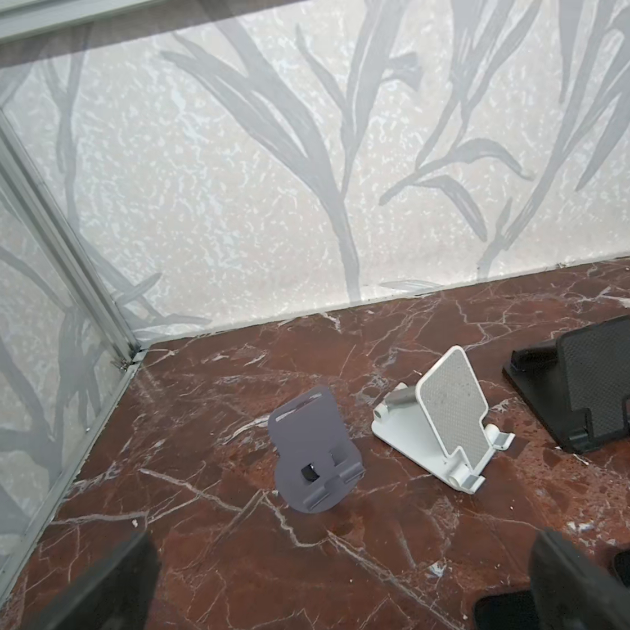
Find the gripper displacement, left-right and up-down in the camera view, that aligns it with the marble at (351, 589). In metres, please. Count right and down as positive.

[0.008, 0.200]

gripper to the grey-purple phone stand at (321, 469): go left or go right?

left

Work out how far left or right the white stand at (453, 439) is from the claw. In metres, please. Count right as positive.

0.092

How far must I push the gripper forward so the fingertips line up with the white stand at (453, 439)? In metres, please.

0.180

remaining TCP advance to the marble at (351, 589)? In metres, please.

0.114

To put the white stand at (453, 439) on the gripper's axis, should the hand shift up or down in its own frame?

down

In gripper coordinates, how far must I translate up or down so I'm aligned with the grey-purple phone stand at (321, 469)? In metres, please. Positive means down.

0.150

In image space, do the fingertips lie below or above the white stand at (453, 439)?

below

